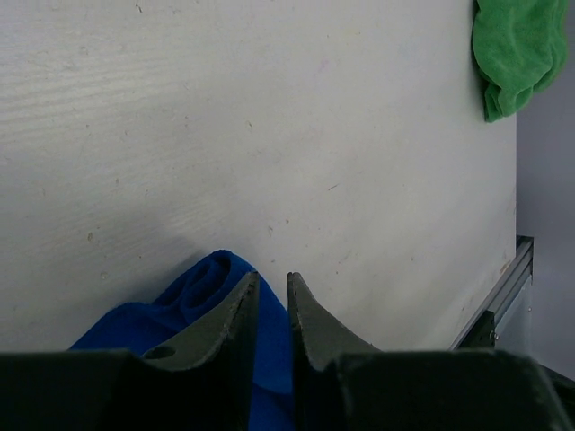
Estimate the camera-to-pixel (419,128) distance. The depth is 32.7 cm.
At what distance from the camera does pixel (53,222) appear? 14.3 cm or so.
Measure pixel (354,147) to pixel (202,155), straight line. I get 12.7 cm.
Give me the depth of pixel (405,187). Looks like 32.3 cm.
